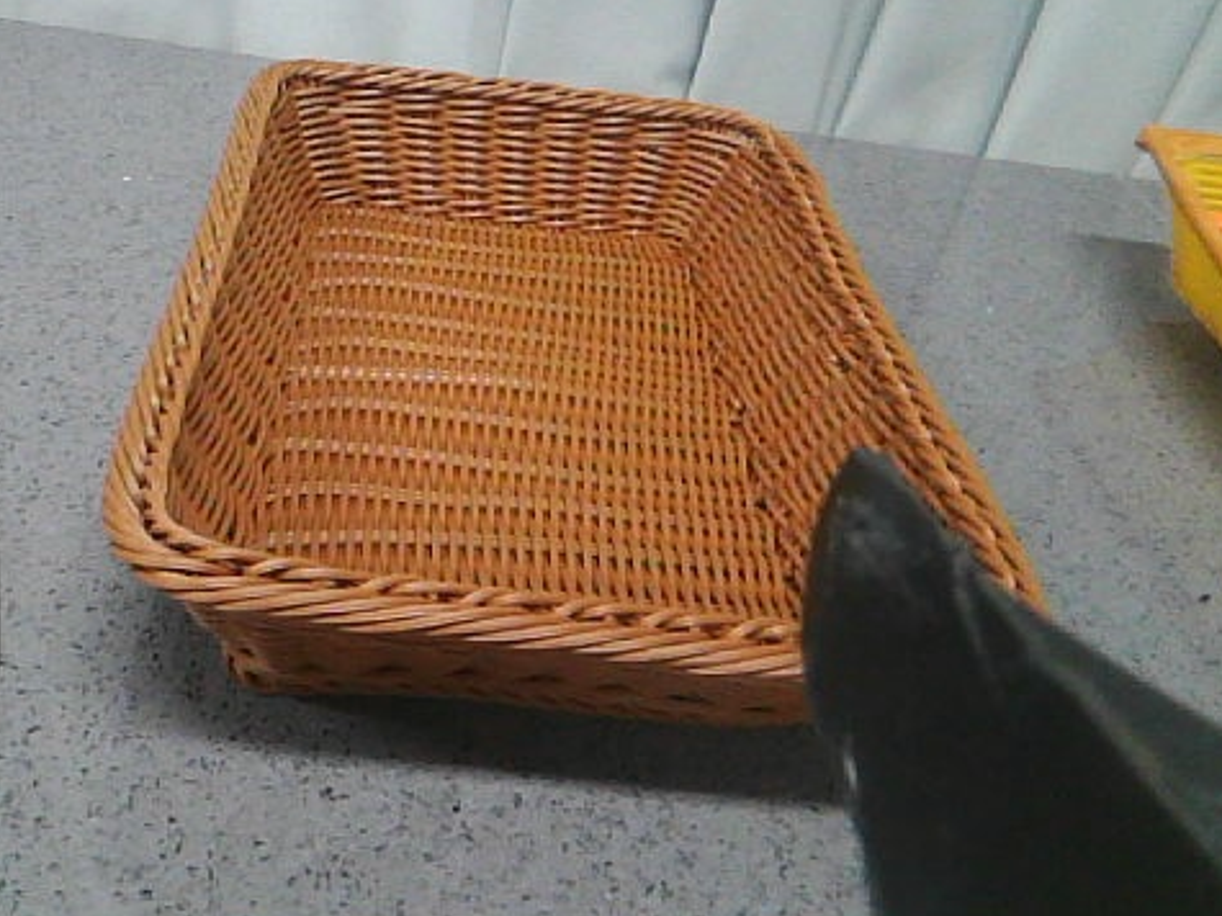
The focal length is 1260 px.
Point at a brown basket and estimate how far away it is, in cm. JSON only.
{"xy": [520, 364], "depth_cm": 48.7}
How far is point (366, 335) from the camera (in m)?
0.489
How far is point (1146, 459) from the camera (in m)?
0.514
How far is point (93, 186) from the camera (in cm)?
58.5
